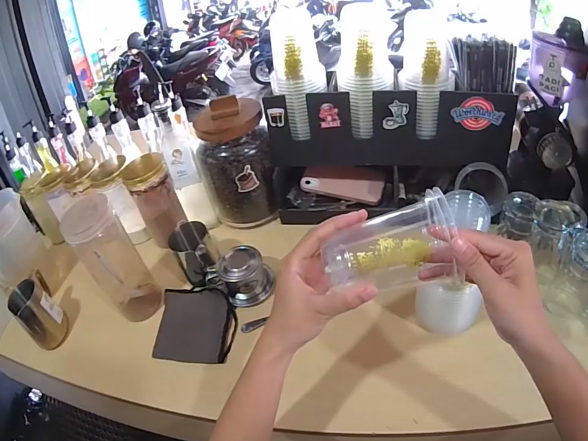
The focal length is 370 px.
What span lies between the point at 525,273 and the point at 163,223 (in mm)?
618

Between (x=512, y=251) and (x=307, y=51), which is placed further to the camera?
(x=307, y=51)

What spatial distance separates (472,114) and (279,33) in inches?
12.84

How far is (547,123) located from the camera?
18.54 inches

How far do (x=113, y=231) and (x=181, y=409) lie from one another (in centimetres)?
28.3

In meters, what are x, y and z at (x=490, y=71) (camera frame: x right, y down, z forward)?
(0.287, -0.229, 0.472)

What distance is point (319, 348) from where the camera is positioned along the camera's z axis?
1.640 feet

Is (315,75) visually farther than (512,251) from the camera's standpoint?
Yes

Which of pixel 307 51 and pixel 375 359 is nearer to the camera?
pixel 375 359

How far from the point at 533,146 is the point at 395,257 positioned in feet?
1.257

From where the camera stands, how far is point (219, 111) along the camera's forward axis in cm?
60.9

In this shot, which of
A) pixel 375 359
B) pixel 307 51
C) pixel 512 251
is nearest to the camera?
pixel 512 251

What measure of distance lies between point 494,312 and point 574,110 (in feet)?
1.640

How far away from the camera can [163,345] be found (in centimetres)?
53.5

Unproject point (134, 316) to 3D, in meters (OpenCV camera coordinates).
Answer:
(-0.264, 0.151, 0.554)

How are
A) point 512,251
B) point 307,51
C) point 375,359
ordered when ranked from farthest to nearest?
point 307,51, point 375,359, point 512,251

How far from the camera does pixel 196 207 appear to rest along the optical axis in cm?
69.8

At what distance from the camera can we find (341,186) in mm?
686

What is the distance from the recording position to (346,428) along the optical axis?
406 mm

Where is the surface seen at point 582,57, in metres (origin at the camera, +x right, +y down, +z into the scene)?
(0.413, -0.249, 0.387)

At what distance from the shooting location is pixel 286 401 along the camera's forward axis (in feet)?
1.476

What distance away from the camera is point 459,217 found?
1.279ft

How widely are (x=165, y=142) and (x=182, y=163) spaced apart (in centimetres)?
5.2
